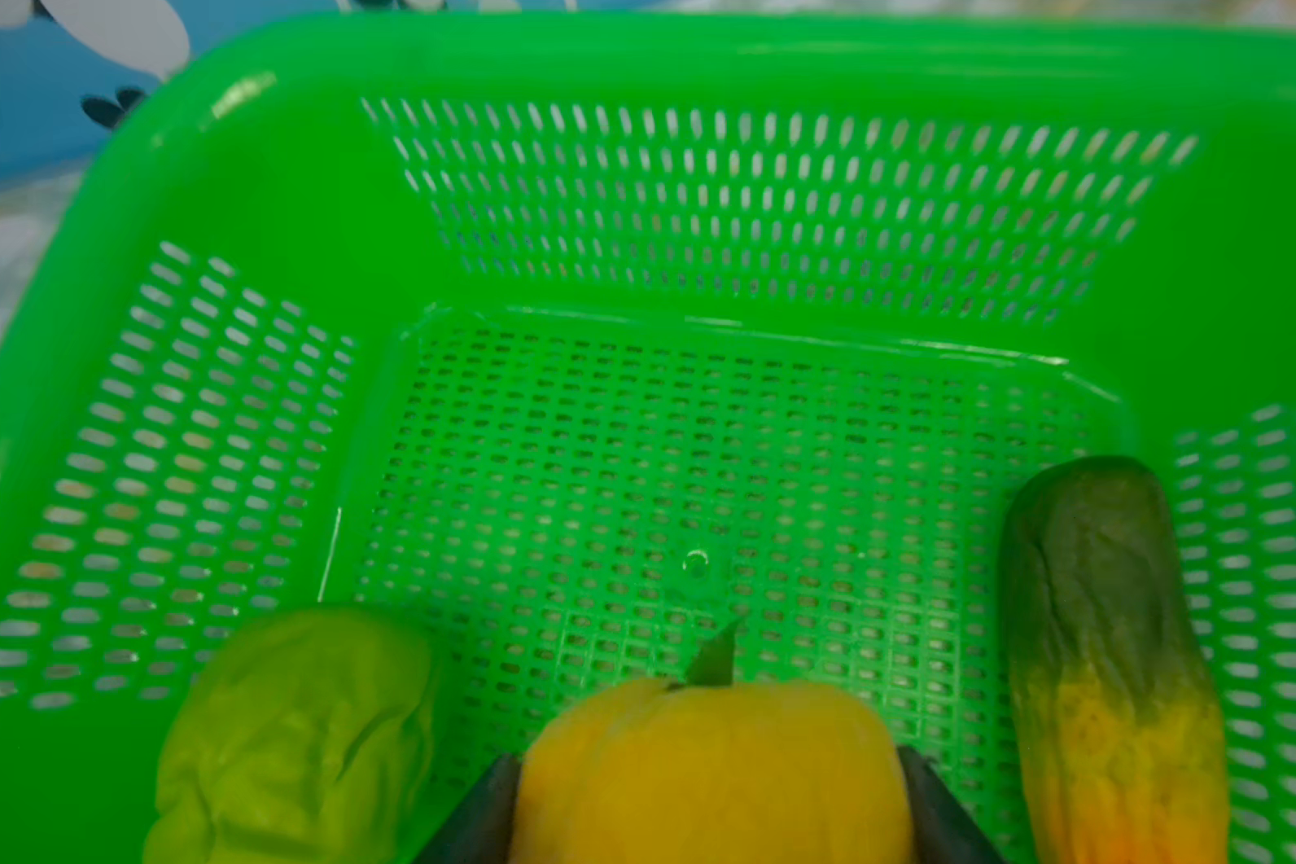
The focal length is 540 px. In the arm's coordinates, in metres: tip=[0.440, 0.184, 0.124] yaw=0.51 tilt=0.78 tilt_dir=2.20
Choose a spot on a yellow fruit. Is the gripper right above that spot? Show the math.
Yellow fruit: at (715, 841)
Where the gripper would land: (689, 780)
Offset right in the picture ≈ 0.006 m
Offset up in the picture ≈ -0.001 m
Picture right, in the arm's axes = (cos(yaw), sin(yaw)) = (cos(0.51), sin(0.51)) = (0.873, 0.488)
Picture up, in the arm's axes = (-sin(yaw), cos(yaw)) = (-0.488, 0.873)
Move = offset right × picture right + offset up × picture up = 0.006 × (0.873, 0.488) + (-0.001) × (-0.488, 0.873) = (0.006, 0.002) m
Target = tip + move = (0.440, 0.184) + (0.006, 0.002) = (0.446, 0.186) m
Distance to move = √(0.006² + 0.002²) = 0.006 m
Lined up (within 0.02 m)? 0.006 < 0.02, so yes
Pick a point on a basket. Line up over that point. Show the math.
Basket: at (715, 207)
Where the gripper would land: (689, 780)
Offset right in the picture ≈ 0.005 m
Offset up in the picture ≈ 0.154 m
Picture right, in the arm's axes = (cos(yaw), sin(yaw)) = (cos(0.51), sin(0.51)) = (0.873, 0.488)
Picture up, in the arm's axes = (-sin(yaw), cos(yaw)) = (-0.488, 0.873)
Move = offset right × picture right + offset up × picture up = 0.005 × (0.873, 0.488) + 0.154 × (-0.488, 0.873) = (-0.071, 0.137) m
Target = tip + move = (0.440, 0.184) + (-0.071, 0.137) = (0.369, 0.321) m
Distance to move = √((-0.071)² + 0.137²) = 0.154 m
Lined up before the move (within 0.02 m)? 0.154 ≥ 0.02, so no
